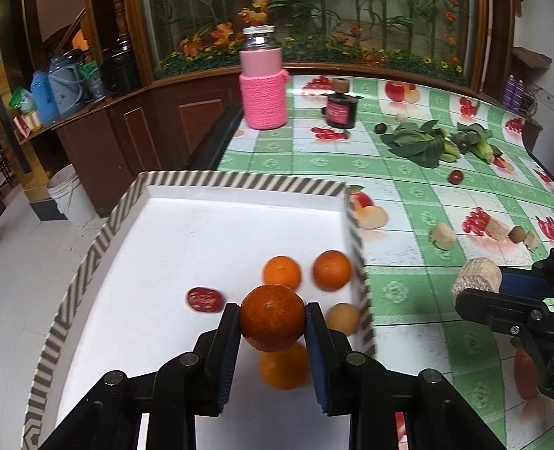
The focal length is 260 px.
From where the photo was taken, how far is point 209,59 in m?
1.040

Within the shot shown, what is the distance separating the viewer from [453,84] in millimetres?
1025

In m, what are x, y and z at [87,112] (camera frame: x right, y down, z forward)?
(-0.949, -0.593, 0.948)

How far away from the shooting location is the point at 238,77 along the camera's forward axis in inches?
42.32

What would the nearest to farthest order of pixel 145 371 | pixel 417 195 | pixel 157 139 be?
1. pixel 145 371
2. pixel 417 195
3. pixel 157 139

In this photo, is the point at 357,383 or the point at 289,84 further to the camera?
the point at 289,84

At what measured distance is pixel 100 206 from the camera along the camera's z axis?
54.67 inches

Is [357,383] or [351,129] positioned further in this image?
[351,129]

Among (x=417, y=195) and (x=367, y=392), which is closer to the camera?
(x=367, y=392)

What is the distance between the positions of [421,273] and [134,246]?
0.278 m

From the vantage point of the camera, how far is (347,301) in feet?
0.633

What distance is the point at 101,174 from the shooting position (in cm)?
122.8

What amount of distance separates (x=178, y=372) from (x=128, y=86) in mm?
1394

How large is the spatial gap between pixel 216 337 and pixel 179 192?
0.213 metres

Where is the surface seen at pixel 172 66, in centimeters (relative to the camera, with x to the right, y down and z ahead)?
(-52.4, -81.8, 105.7)

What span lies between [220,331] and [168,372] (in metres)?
0.029

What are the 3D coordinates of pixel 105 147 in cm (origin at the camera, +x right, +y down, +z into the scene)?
(-90.9, -43.4, 111.5)

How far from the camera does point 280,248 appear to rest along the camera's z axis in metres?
0.231

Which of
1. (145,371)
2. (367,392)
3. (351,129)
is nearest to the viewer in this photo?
(367,392)

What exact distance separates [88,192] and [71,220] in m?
0.306

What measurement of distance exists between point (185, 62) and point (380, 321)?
1356mm

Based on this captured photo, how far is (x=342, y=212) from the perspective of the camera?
0.829 ft

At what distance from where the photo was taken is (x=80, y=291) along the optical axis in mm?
158
